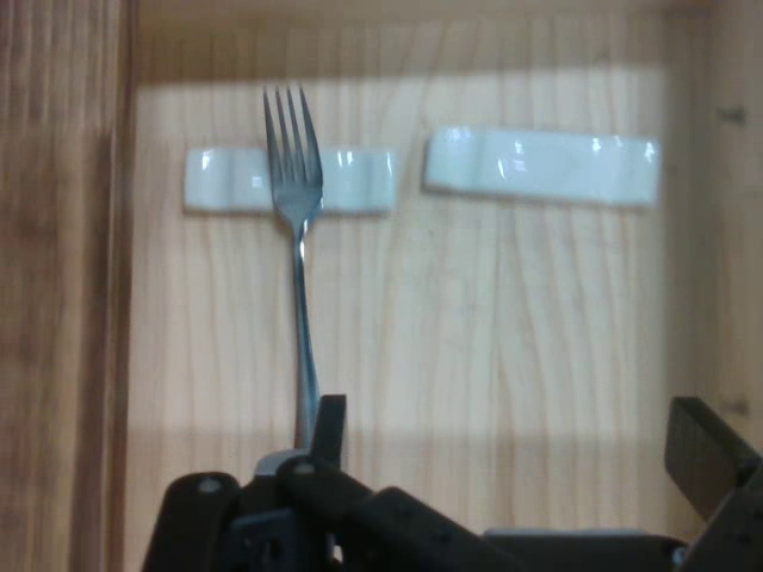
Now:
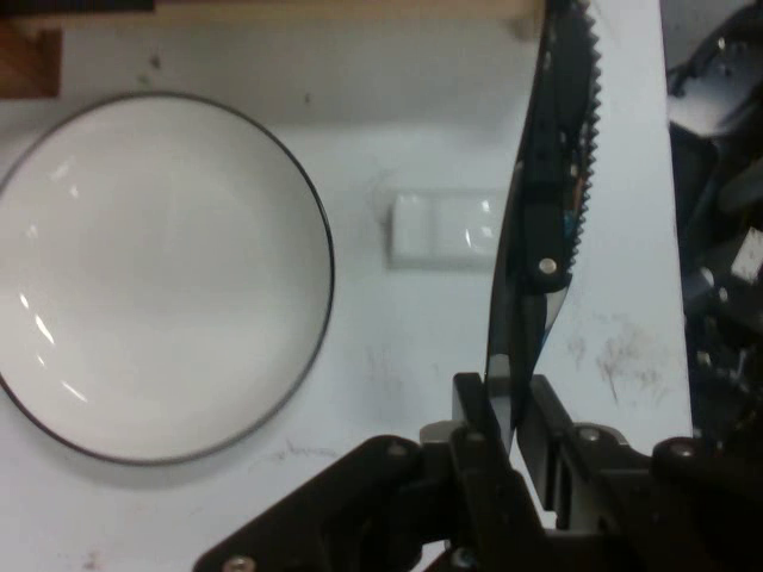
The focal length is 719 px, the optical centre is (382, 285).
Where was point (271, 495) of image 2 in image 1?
out of view
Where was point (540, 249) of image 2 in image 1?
moved
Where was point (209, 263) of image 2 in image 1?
out of view
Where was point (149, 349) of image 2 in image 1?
out of view
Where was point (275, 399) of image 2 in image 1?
out of view
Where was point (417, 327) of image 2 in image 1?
out of view
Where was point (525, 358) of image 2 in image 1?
moved
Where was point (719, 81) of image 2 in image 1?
out of view
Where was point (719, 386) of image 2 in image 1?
out of view
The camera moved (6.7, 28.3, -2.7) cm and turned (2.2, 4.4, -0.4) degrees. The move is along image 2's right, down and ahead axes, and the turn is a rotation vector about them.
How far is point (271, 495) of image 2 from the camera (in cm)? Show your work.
In image 1: out of view, so can't triangulate
Estimated depth ≈ 35.3 cm
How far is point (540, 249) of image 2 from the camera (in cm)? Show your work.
In image 1: it moved, so can't triangulate
Estimated depth ≈ 14.7 cm
